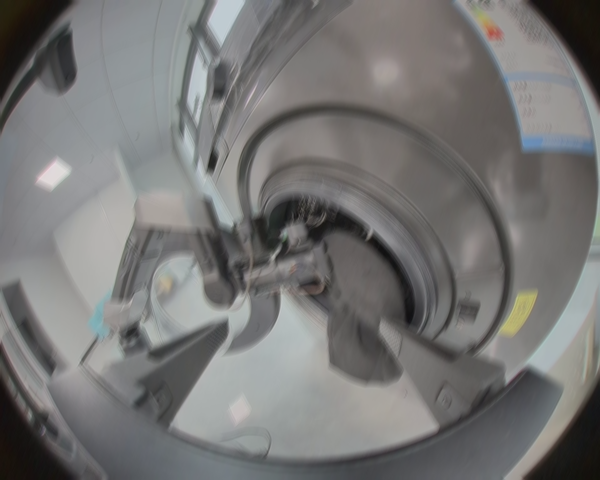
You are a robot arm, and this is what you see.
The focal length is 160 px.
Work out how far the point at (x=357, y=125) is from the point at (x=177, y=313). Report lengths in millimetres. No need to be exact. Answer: 573 mm
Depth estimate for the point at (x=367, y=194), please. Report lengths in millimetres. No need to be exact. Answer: 127 mm
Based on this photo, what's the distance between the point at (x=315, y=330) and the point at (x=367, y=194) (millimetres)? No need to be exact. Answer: 510 mm
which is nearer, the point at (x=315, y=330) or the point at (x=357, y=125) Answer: the point at (x=357, y=125)
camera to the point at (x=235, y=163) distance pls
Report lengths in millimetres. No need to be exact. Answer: 244 mm
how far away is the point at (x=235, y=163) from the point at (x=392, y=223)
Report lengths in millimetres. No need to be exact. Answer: 246 mm
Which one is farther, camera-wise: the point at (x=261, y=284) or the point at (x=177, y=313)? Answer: the point at (x=177, y=313)
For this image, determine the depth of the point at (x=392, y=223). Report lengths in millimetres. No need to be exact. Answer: 121 mm
